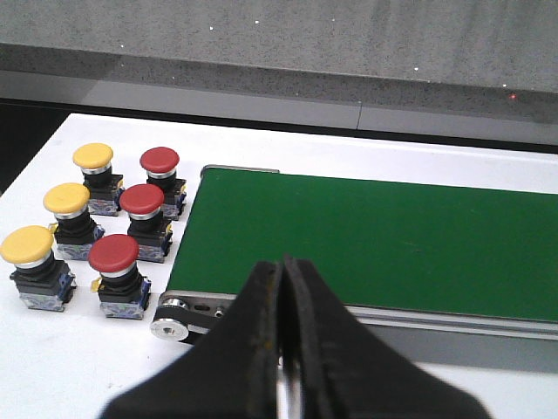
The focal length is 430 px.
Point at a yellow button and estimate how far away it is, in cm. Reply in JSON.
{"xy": [28, 244], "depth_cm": 34.0}
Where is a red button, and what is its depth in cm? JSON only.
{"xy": [113, 252], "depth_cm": 34.0}
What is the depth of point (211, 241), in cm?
36.0
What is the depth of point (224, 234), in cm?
36.7
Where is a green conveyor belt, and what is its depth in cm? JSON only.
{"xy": [410, 246], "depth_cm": 36.6}
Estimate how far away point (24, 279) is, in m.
0.355
